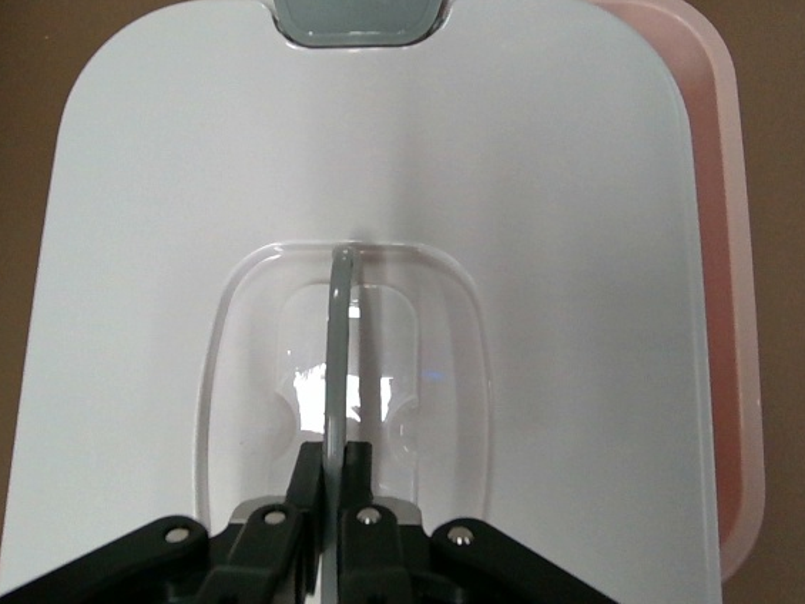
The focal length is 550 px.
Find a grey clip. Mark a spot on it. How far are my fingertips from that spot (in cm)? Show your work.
Where the fingertips would meet: at (334, 477), depth ≈ 16.4 cm
Grey clip: at (375, 6), depth ≈ 19.3 cm
Forward = object depth − fingertip depth = 19.3 − 16.4 = 2.9 cm
Right of the fingertips ≈ 1.3 cm
Down from the fingertips ≈ -15.4 cm
Straight-line distance = √(forward² + right² + down²) = √(2.9² + 1.3² + (-15.4)²) = 15.7 cm
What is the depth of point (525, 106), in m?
0.193
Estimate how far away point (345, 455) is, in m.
0.149
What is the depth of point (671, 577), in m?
0.162
